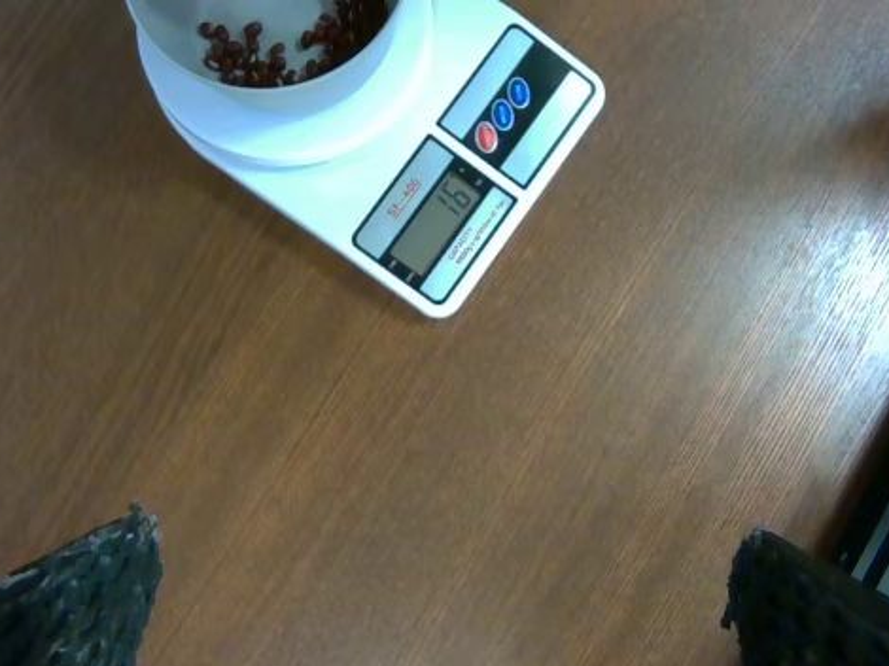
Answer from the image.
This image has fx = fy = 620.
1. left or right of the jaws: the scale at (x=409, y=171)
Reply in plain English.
To grasp the scale at (x=409, y=171), the jaws have to slide left.
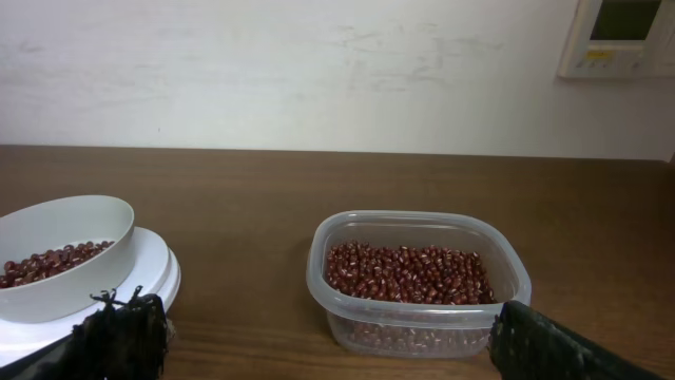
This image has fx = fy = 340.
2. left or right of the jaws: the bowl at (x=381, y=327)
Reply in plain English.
To grasp the bowl at (x=381, y=327), the jaws have to slide right.
